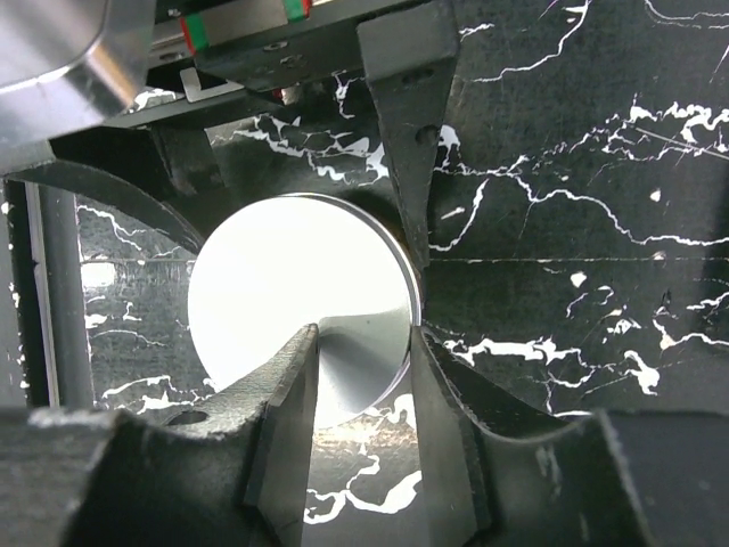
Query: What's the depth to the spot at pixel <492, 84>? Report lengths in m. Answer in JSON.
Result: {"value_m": 0.201}
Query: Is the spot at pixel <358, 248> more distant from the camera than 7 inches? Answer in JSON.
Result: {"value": false}
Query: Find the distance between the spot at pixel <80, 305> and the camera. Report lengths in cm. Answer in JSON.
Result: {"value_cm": 24.7}
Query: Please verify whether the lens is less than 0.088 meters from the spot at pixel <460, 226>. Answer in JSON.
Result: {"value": false}
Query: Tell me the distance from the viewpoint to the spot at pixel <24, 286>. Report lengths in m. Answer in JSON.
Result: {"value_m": 0.250}
